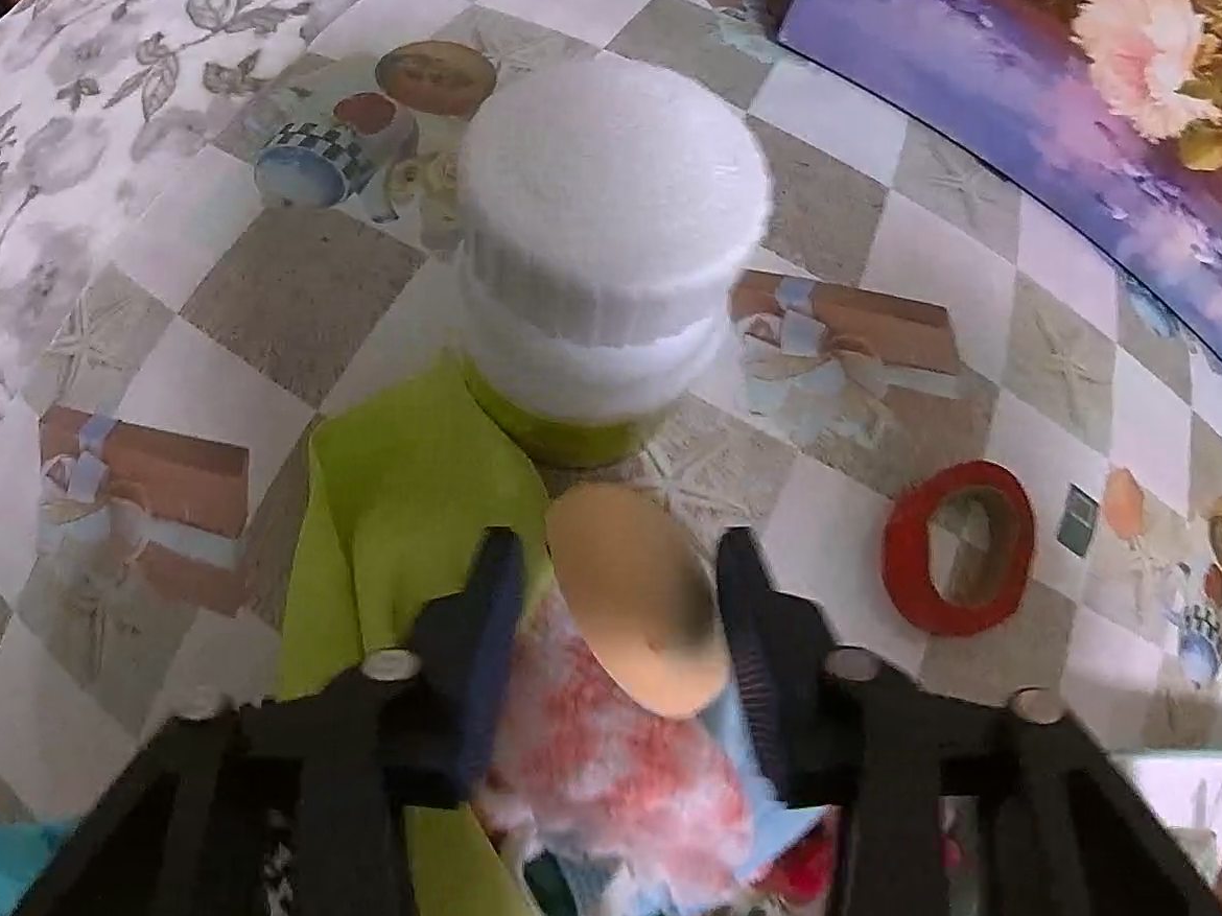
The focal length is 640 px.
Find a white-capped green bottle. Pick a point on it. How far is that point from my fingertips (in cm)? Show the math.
Where the fingertips would meet: pixel (611, 548), depth ≈ 13.1 cm
White-capped green bottle: pixel (606, 250), depth ≈ 8.9 cm
Ahead = object depth − fingertip depth = 8.9 − 13.1 = -4.2 cm
Right of the fingertips ≈ -0.1 cm
Down from the fingertips ≈ -5.3 cm
Straight-line distance = √(ahead² + right² + down²) = √((-4.2)² + (-0.1)² + (-5.3)²) = 6.8 cm
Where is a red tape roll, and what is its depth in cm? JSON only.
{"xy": [961, 547], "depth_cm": 18.5}
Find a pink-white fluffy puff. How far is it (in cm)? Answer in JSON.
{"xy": [616, 751], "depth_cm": 10.6}
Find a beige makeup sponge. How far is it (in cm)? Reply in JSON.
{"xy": [639, 596], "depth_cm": 10.8}
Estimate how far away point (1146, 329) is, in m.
0.234
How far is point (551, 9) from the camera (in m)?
0.253
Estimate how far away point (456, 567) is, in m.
0.130
